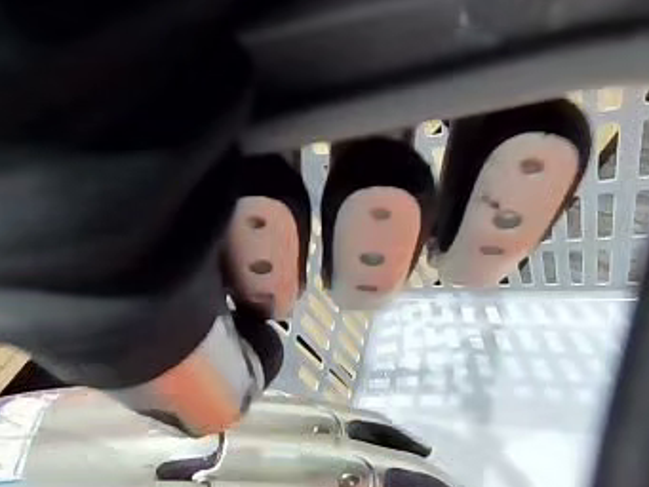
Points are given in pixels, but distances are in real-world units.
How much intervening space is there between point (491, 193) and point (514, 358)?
0.987ft

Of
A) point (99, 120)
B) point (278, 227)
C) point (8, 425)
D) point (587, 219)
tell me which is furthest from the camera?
point (587, 219)

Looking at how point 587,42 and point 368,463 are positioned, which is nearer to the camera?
point 587,42

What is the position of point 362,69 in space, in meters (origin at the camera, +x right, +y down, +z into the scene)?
(0.004, -0.019, 0.069)

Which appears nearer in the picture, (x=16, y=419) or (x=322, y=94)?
(x=322, y=94)

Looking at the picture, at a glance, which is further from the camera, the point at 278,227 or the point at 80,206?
the point at 278,227

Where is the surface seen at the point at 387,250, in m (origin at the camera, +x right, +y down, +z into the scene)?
(0.011, 0.001, 0.104)

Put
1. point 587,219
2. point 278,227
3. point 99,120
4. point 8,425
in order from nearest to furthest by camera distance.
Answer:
point 99,120 → point 278,227 → point 8,425 → point 587,219

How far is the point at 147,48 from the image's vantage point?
0.054 metres

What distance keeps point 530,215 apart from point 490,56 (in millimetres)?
40

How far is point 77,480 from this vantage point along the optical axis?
138 mm

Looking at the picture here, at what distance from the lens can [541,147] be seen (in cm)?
8.9

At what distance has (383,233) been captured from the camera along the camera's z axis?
0.101 meters

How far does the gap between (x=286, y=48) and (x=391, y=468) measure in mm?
138

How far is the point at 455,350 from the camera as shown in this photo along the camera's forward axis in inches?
15.18

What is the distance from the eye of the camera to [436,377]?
37.8cm

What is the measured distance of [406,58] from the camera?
68 mm

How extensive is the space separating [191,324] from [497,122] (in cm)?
5.2

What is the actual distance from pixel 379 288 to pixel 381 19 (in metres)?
0.058

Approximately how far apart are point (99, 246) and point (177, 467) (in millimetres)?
109

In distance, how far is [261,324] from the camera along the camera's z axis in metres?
0.119

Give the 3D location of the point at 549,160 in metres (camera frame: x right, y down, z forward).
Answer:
(0.032, -0.011, 0.091)

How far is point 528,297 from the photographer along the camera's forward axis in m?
0.393
